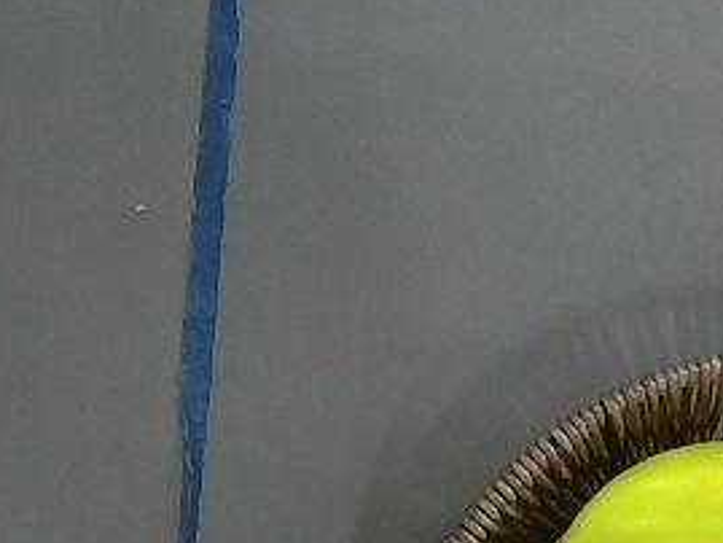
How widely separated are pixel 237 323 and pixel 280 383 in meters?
0.023

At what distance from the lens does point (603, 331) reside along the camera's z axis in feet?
1.295

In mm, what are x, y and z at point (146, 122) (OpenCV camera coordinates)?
(-66, -46, 379)

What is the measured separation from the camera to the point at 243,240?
38.2 cm

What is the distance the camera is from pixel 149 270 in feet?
1.241

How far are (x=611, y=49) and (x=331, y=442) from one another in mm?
151

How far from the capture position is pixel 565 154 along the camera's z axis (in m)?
0.395

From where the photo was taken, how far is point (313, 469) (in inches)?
15.06

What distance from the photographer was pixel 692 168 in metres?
0.400

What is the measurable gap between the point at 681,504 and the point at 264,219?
0.481ft

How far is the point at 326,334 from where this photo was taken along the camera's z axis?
0.384 metres

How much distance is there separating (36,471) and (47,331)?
0.043 metres

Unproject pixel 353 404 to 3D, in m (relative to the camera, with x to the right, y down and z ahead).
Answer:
(-0.003, 0.041, 0.385)

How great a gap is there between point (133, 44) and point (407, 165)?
0.092 metres

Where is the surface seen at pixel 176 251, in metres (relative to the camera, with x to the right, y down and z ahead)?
(-0.057, -0.006, 0.379)

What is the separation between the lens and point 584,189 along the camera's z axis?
395 mm

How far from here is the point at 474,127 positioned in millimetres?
392

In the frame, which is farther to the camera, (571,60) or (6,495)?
(571,60)

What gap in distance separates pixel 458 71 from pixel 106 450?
0.525 feet
